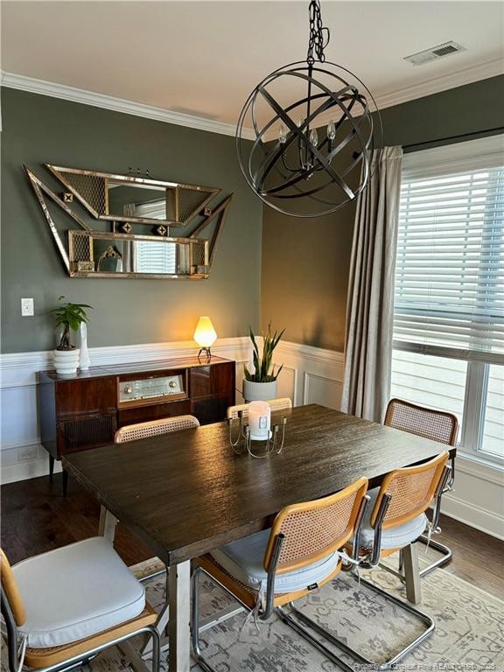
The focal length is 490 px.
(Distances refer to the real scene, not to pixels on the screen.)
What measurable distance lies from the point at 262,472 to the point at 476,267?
185 centimetres

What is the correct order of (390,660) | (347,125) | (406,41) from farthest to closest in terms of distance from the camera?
(347,125), (406,41), (390,660)

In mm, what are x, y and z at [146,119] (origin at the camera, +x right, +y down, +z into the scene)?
(-775, -1592, 3637)

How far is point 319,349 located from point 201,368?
0.96 metres

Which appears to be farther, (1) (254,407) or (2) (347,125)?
(2) (347,125)

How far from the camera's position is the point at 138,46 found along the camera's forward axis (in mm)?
2586

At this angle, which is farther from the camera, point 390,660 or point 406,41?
point 406,41

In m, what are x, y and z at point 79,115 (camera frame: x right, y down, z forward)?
(-1.17, -1.49, 3.36)

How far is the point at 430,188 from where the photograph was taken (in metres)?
3.08

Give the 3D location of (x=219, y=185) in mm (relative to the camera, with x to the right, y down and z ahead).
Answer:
(-270, -1244, 4078)

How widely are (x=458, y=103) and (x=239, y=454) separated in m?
2.38

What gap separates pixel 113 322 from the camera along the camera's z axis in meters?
3.65

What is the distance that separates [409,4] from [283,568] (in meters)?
2.30

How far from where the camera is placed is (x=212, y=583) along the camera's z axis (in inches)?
93.0

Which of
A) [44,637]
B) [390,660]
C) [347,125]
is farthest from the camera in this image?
[347,125]

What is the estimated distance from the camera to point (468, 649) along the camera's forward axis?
196 centimetres

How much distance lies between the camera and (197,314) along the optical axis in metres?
4.07

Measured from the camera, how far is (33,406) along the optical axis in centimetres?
338

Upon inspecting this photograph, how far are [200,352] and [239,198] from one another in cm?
136

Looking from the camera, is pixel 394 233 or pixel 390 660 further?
pixel 394 233

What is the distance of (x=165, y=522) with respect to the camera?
149cm

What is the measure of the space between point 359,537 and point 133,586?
0.80 metres

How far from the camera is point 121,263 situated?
359 centimetres
